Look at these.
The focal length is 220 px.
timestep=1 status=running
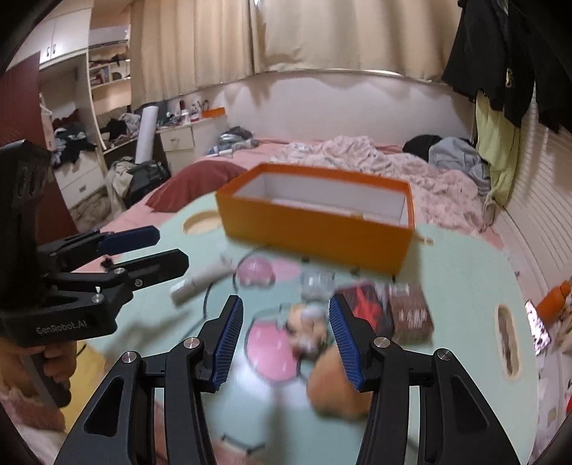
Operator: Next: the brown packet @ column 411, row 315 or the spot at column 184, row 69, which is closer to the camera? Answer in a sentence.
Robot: The brown packet @ column 411, row 315 is closer to the camera.
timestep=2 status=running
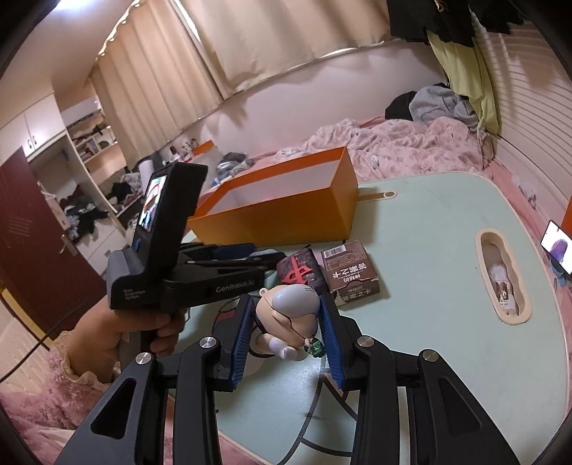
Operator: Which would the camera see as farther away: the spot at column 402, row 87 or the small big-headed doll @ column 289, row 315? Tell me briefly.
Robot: The spot at column 402, row 87, I'd say.
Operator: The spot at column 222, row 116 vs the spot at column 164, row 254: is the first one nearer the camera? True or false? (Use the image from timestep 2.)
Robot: false
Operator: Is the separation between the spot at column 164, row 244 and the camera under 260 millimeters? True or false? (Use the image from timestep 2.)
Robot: true
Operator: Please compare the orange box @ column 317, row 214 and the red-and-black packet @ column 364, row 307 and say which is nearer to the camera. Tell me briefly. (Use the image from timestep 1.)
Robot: The red-and-black packet, I think.
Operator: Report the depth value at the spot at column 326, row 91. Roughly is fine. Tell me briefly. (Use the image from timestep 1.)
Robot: Somewhere near 1194 millimeters.
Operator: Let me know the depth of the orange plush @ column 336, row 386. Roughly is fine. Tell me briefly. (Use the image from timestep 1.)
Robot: It's about 113 millimeters away.
